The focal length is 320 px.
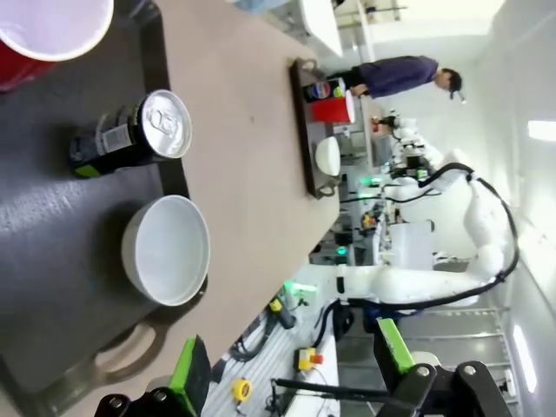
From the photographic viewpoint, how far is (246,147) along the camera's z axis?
21.15 inches

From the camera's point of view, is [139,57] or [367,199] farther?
[367,199]

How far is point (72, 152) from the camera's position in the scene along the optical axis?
24.5 cm

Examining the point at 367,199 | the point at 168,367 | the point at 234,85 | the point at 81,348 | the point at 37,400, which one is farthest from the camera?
the point at 367,199

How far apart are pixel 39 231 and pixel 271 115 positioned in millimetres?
498

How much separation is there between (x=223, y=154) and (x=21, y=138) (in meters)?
0.31

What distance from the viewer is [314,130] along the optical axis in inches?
31.41

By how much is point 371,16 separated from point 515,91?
1.51m

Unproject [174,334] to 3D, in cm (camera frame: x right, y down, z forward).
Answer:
(-12.7, 15.6, 38.2)

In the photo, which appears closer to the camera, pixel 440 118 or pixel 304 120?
pixel 304 120

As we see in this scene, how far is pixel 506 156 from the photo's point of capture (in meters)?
2.47

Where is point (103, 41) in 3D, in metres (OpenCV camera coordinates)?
(-0.179, -0.186, 0.268)

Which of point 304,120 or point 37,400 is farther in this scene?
point 304,120

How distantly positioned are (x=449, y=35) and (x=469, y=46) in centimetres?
27.3

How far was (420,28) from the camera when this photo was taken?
2256 millimetres

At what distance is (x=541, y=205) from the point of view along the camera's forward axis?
2.04 meters

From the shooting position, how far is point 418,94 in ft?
8.94

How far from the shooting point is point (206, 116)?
436 mm

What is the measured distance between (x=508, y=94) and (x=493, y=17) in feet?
2.50

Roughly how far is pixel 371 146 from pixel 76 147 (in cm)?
194.1

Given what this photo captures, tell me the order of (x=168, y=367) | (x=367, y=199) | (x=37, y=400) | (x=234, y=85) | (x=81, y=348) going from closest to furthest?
1. (x=37, y=400)
2. (x=81, y=348)
3. (x=168, y=367)
4. (x=234, y=85)
5. (x=367, y=199)

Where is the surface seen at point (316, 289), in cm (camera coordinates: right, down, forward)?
(15.9, 25.9, 106.8)

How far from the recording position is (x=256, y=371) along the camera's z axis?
0.87 m
